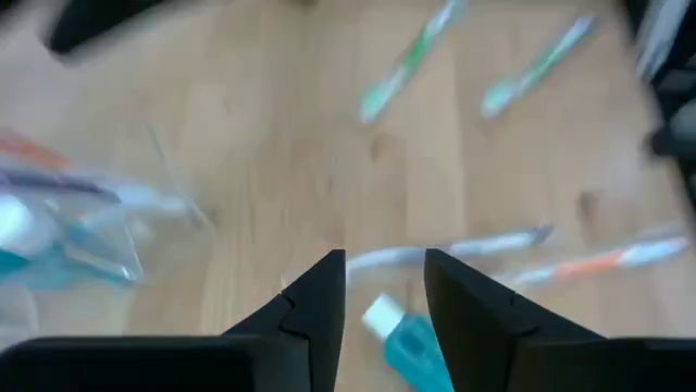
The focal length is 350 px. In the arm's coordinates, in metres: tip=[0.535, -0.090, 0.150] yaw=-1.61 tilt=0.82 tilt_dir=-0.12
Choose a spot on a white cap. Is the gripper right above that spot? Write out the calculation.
White cap: pixel (383, 316)
Spot straight below the gripper: (349, 325)
Gap right in the picture ≈ 0.020 m
Gap up in the picture ≈ 0.003 m
Picture right, in the arm's axes = (cos(yaw), sin(yaw)) = (cos(-1.61), sin(-1.61)) = (-0.039, -0.999)
Picture up, in the arm's axes = (-sin(yaw), cos(yaw)) = (0.999, -0.039)
Move = gap right × picture right + gap up × picture up = 0.020 × (-0.039, -0.999) + 0.003 × (0.999, -0.039) = (0.002, -0.020) m
New position = tip + move = (0.535, -0.090) + (0.002, -0.020) = (0.537, -0.110) m
Distance to move = √(0.002² + (-0.020)²) = 0.02010 m
Lined up (within 0.02 m)? 0.02010 ≥ 0.02, so no
